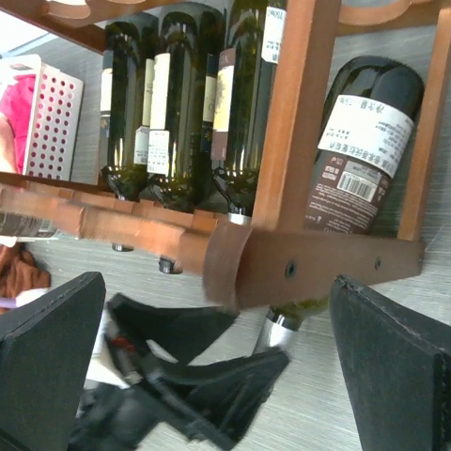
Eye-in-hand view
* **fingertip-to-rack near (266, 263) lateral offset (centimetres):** right 1.9
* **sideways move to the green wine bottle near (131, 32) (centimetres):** left 10.1
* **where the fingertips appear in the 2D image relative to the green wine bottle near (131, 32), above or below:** below
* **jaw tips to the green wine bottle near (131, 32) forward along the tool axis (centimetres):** 39.5
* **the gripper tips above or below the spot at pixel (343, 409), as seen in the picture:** above
